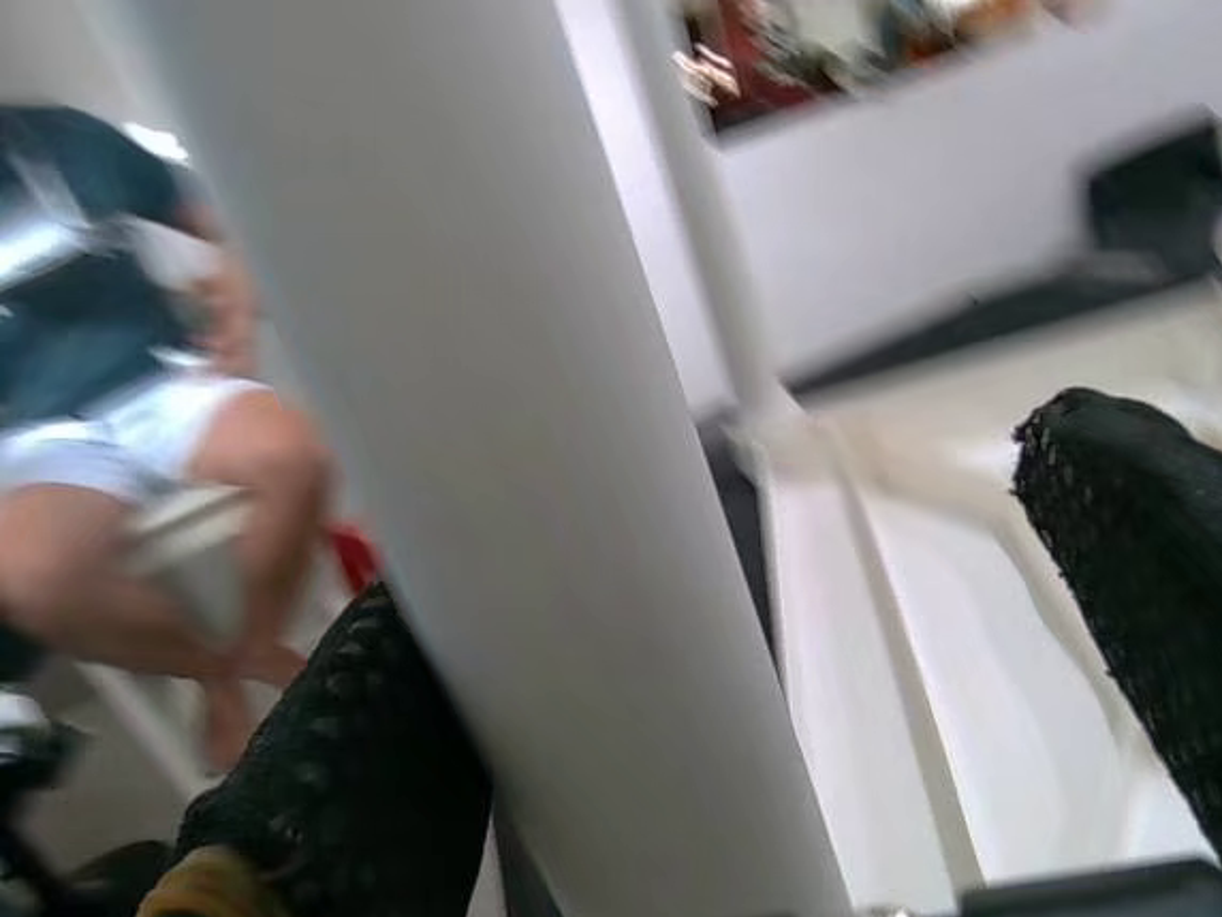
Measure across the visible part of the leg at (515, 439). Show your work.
True span ≈ 2.7 cm
Edge pixels: (367, 511), (673, 364)
Apparent span = sqrt((673 - 367)^2 + (511 - 364)^2) = 339 px
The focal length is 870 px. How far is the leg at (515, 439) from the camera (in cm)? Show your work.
Distance from the camera = focal length * true span / apparent span = 870 * 2.7 / 339 = 6.9 cm
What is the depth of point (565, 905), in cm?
8.1
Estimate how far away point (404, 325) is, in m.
0.065
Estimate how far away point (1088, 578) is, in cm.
8.6
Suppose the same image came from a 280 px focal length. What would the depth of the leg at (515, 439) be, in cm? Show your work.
Distance from the camera = focal length * true span / apparent span = 280 * 2.7 / 339 = 2.2 cm
